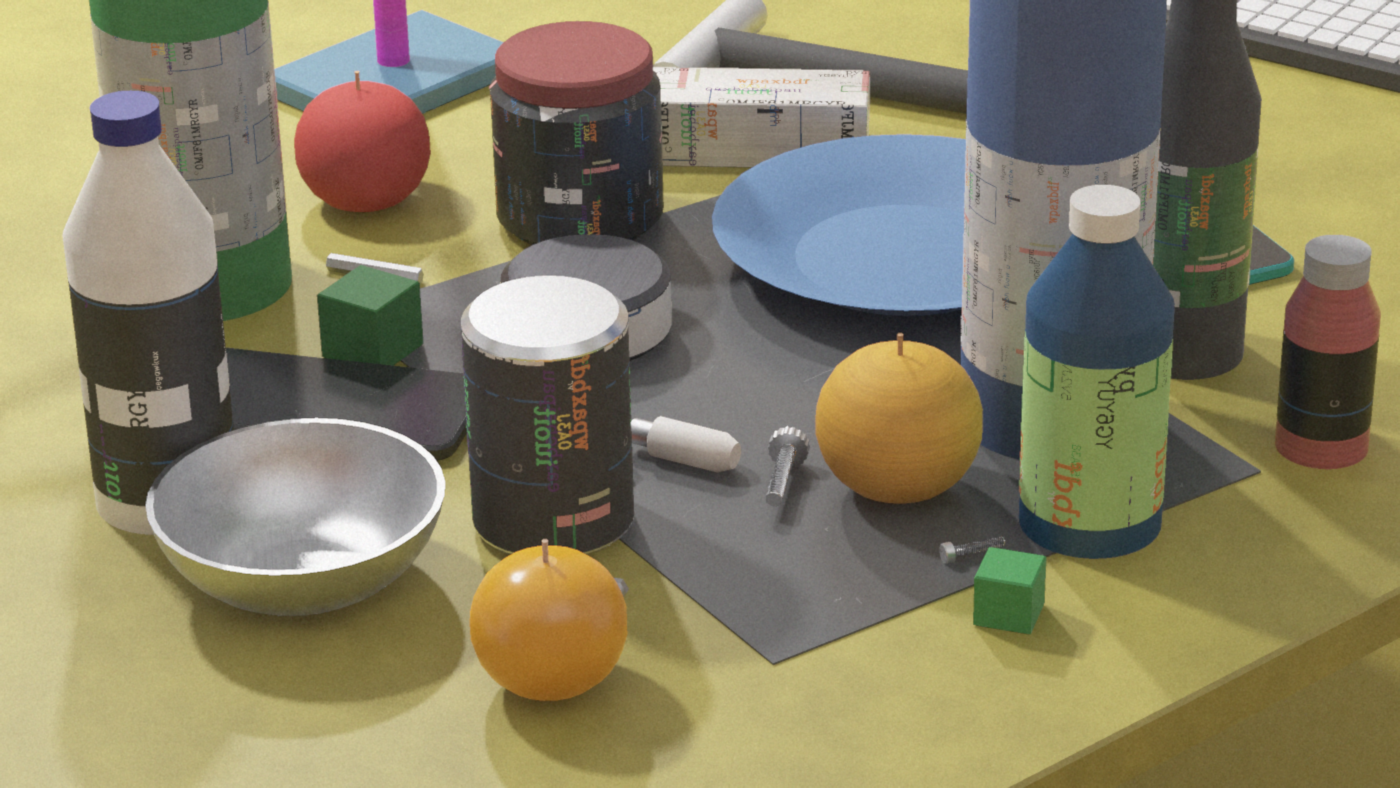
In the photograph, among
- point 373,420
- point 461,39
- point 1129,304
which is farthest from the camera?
point 461,39

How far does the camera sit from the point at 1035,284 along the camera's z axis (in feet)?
4.906

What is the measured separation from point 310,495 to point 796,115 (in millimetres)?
428

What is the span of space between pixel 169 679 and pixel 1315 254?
54.9 centimetres

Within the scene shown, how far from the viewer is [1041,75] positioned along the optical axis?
149.7 centimetres

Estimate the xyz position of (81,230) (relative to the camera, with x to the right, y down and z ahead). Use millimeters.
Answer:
(-271, -72, 1493)

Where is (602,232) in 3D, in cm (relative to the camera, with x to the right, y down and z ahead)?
(-5.1, -8.4, 177.8)

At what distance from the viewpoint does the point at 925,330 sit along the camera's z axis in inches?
67.24

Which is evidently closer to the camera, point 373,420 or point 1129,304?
point 1129,304

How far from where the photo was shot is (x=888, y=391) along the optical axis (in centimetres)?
152.5

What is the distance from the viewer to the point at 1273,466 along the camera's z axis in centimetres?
159.0

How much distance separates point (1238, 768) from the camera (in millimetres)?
2619

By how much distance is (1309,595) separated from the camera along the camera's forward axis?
1.495 metres

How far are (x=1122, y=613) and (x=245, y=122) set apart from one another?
1.682 ft

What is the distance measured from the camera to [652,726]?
141.8cm

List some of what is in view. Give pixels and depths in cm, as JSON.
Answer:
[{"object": "bottle", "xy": [143, 310], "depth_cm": 149.7}]

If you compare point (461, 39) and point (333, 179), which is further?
point (461, 39)

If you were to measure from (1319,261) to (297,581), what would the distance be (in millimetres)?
484
